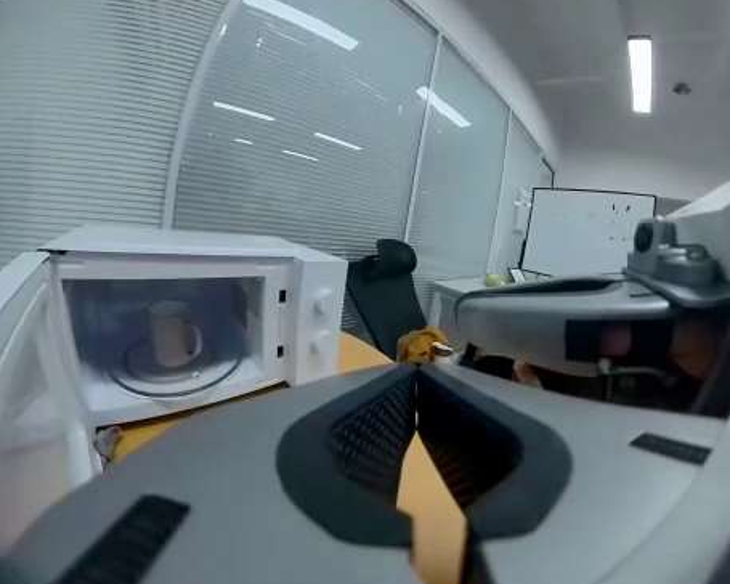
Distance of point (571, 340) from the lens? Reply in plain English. 8 centimeters from the camera.
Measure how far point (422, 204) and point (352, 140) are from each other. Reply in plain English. Around 57 centimeters, point to point.
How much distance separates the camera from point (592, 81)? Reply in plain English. Roughly 146 centimeters from the viewpoint.
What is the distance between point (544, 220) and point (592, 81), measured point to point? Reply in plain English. Straight line: 222 centimeters.
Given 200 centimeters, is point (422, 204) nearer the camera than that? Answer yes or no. Yes.
